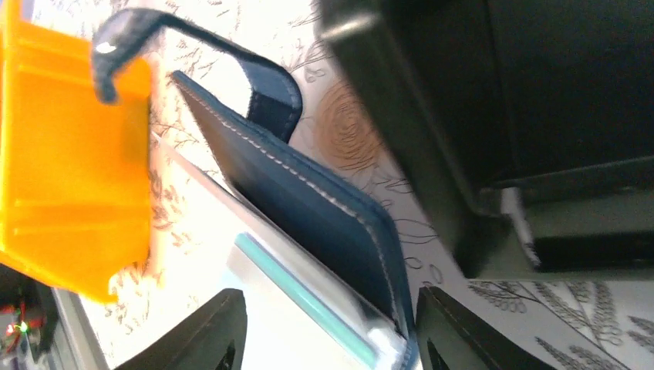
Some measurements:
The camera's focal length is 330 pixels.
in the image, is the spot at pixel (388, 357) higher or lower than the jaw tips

The spot at pixel (388, 357) is lower in the image.

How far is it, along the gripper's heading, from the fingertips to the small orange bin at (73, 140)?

Roughly 4.6 in ahead of the tips.

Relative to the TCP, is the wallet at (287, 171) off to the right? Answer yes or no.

No.

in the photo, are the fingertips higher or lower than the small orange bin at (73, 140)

The fingertips are lower in the photo.

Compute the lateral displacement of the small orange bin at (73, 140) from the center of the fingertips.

Something like 6.3 in to the left.

